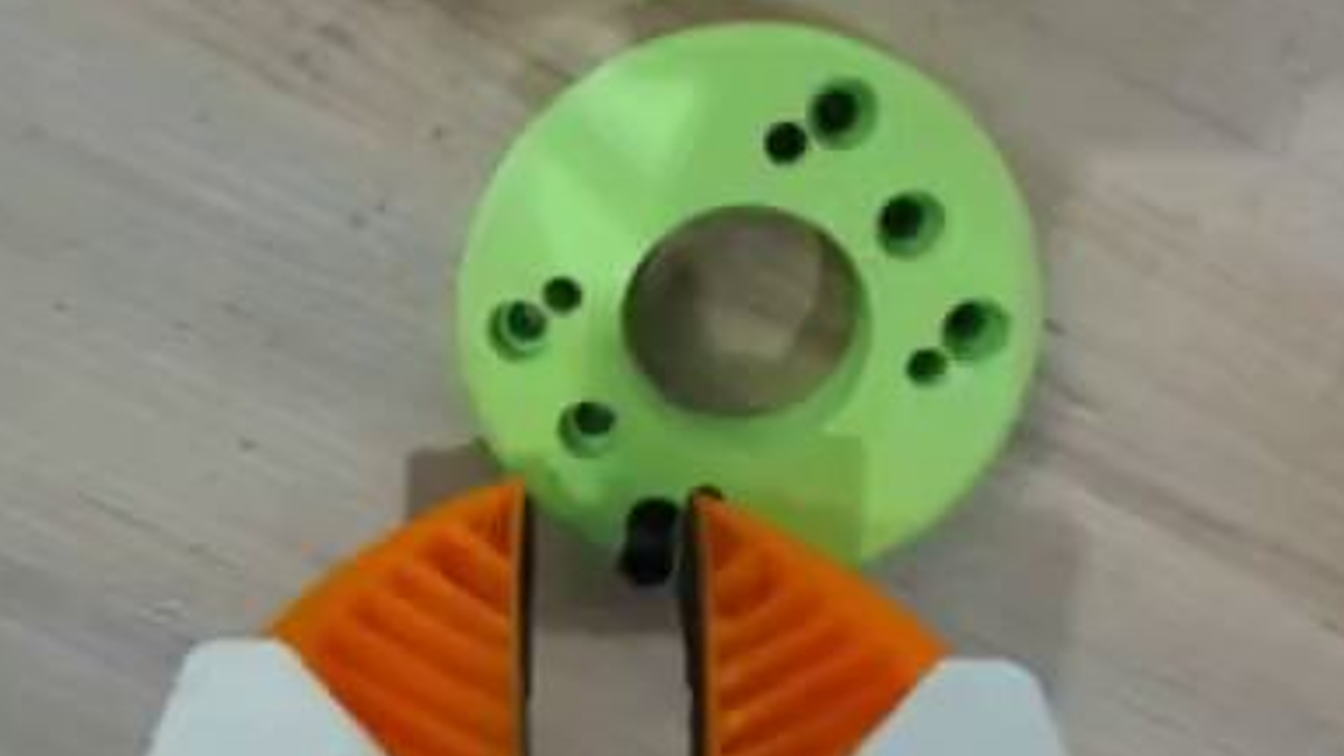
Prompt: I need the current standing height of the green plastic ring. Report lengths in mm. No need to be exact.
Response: 19 mm.

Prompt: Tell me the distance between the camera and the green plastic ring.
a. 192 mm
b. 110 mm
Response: a. 192 mm

